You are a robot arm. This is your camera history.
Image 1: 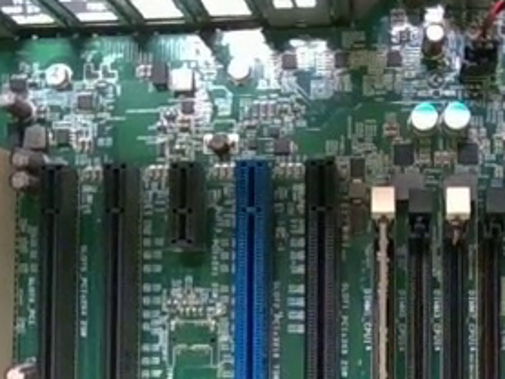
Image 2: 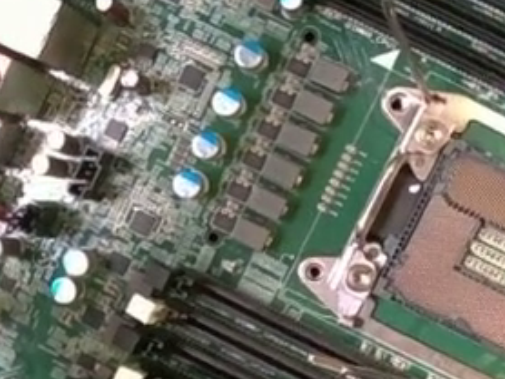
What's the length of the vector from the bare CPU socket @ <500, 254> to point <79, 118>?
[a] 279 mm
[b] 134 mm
[b]
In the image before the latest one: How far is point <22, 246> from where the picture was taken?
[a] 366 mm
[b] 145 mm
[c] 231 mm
[c]
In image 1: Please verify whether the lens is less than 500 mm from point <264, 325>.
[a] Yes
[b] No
[a]
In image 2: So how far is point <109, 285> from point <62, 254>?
18 mm
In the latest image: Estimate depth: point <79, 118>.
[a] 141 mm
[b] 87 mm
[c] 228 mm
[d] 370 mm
[c]
